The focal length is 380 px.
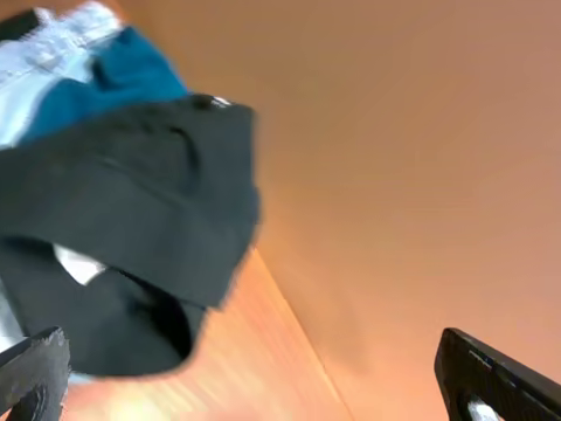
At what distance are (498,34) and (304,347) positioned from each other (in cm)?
59.6

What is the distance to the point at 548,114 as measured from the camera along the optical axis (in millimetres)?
325

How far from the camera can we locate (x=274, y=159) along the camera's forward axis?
19.74 inches

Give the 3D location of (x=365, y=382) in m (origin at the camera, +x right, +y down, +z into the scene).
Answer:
(0.165, 0.339, 0.753)

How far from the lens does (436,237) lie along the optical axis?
45.8 cm

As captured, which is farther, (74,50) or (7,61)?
(74,50)

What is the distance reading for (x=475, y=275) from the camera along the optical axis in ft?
1.531

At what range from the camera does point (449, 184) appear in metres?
0.406

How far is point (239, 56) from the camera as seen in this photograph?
1.405ft

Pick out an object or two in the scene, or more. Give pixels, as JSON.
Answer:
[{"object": "black shirt", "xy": [125, 200]}]

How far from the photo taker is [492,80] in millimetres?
326

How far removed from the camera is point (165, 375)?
0.468 meters

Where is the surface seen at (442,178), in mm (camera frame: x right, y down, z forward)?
(167, -33, 405)

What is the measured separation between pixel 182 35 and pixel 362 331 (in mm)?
526

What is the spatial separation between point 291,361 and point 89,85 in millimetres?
575

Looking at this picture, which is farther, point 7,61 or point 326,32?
point 326,32

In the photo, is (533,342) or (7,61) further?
(533,342)

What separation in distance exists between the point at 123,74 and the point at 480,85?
301 millimetres
